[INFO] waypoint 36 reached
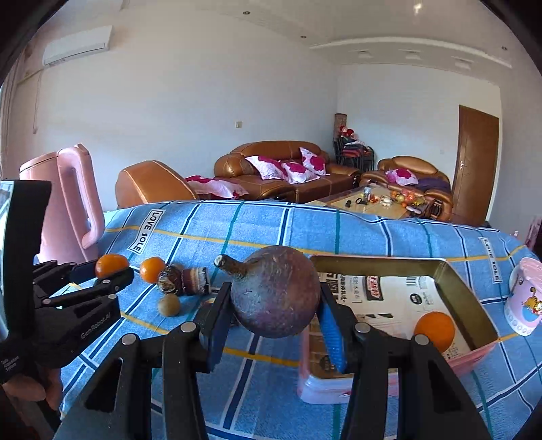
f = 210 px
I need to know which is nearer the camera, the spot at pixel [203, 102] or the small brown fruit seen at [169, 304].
the small brown fruit seen at [169, 304]
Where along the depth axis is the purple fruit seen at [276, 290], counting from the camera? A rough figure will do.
about 0.1 metres
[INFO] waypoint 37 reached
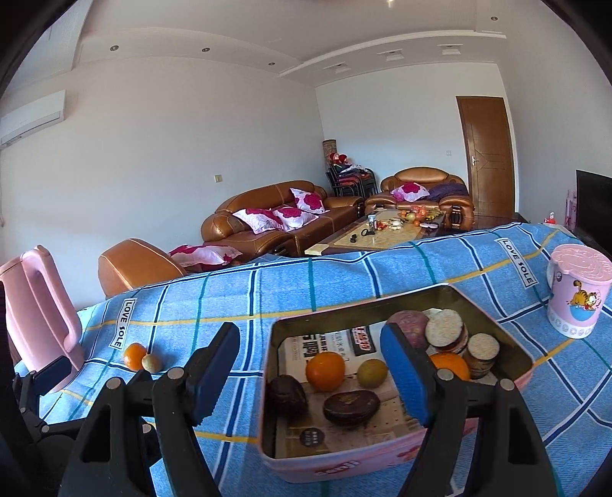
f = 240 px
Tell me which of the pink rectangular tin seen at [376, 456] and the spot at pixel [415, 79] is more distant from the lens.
the spot at pixel [415, 79]
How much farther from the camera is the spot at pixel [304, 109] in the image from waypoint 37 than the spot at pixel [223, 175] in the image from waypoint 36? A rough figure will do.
1.3 metres
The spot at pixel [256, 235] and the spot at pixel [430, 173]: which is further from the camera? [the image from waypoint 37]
the spot at pixel [430, 173]
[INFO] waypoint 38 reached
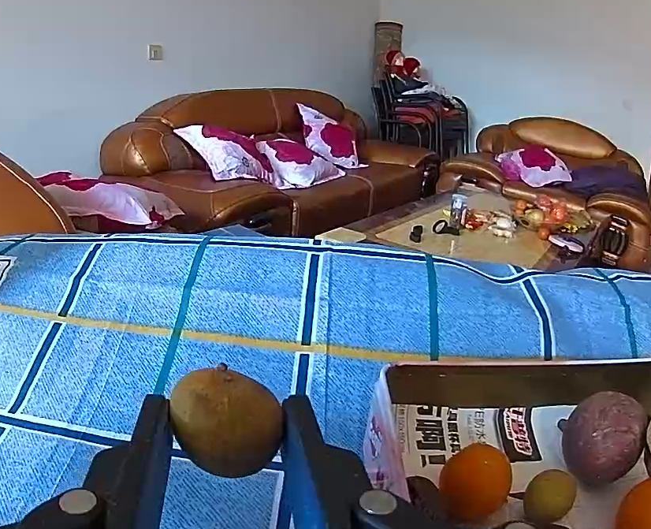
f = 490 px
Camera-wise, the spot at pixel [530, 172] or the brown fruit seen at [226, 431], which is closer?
the brown fruit seen at [226, 431]
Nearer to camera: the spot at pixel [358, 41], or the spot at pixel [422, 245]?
the spot at pixel [422, 245]
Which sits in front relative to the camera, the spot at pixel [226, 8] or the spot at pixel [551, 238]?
the spot at pixel [551, 238]
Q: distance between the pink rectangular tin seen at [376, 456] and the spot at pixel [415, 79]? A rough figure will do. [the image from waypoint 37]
about 4.7 metres
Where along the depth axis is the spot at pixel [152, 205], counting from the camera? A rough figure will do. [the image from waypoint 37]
about 1.9 metres
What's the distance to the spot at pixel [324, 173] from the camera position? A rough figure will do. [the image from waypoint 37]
about 4.2 metres
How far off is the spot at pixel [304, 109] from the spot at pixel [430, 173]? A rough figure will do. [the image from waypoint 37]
about 2.5 metres
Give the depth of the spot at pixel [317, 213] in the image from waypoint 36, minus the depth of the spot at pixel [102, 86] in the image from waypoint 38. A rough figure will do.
-1.9 metres
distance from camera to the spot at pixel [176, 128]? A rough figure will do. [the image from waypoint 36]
about 1.9 metres
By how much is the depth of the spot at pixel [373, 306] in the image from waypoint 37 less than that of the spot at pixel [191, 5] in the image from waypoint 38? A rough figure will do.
2.3 metres
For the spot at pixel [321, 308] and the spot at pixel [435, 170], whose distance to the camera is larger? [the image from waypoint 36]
the spot at pixel [435, 170]
